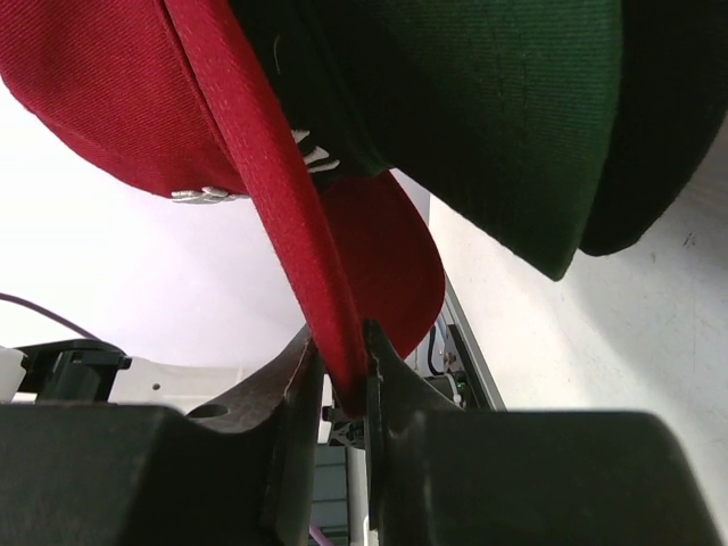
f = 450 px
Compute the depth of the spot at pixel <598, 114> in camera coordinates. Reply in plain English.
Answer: The distance from the camera to the spot at pixel <598, 114> is 80 millimetres.
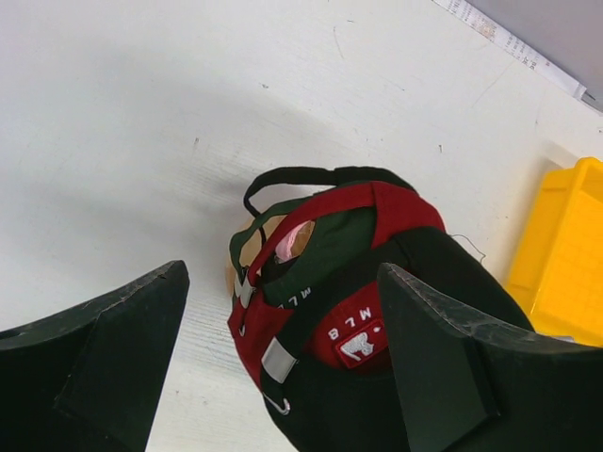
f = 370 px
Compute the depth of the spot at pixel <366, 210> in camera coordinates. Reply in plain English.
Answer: The distance from the camera to the spot at pixel <366, 210> is 230 millimetres.
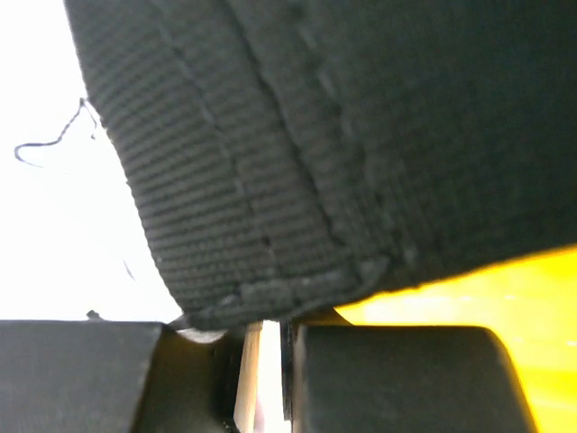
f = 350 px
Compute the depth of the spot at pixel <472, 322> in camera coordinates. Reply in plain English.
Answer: The distance from the camera to the spot at pixel <472, 322> is 216 millimetres.
